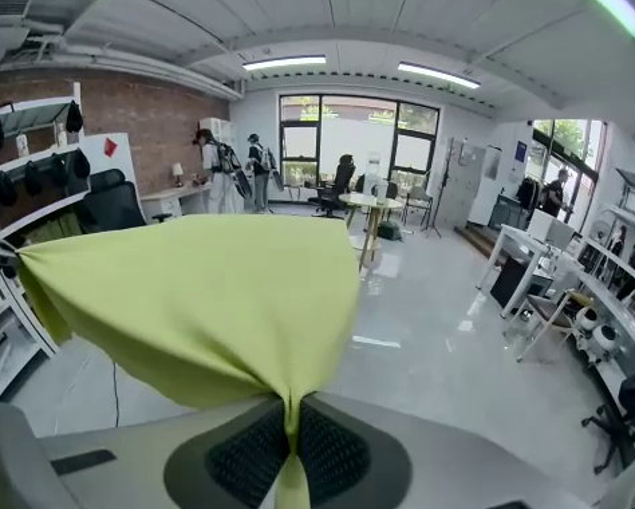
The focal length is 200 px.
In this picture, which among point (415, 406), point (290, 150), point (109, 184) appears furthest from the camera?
point (290, 150)

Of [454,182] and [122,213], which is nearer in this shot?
[122,213]

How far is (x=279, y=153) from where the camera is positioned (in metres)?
6.770

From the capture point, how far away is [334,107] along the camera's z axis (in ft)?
20.342

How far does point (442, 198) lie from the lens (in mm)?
5969

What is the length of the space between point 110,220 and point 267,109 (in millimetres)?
6279

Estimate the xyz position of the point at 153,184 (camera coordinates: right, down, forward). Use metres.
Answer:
(-3.292, -1.600, 3.414)

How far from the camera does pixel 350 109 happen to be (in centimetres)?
617.6

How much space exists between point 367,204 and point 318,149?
5.401 m

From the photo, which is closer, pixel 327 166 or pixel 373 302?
pixel 373 302

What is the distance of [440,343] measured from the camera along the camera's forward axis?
1.919 meters

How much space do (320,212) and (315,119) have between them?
10.645 feet

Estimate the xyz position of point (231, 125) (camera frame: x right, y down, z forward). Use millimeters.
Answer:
(-2501, -4097, 5614)

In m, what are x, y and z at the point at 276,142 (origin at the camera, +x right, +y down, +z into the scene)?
(-1.277, -3.826, 6.594)

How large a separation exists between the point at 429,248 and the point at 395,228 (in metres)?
0.867

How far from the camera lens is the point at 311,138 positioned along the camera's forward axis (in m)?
6.684

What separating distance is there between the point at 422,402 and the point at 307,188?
22.144 feet

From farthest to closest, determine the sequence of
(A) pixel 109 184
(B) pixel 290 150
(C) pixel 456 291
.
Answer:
(B) pixel 290 150 > (C) pixel 456 291 > (A) pixel 109 184

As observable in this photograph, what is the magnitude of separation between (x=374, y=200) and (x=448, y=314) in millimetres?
1708

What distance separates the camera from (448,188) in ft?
19.083

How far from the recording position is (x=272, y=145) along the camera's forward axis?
6.632 metres

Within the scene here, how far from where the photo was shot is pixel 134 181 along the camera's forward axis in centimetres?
225.2

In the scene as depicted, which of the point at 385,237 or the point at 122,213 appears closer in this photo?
the point at 122,213
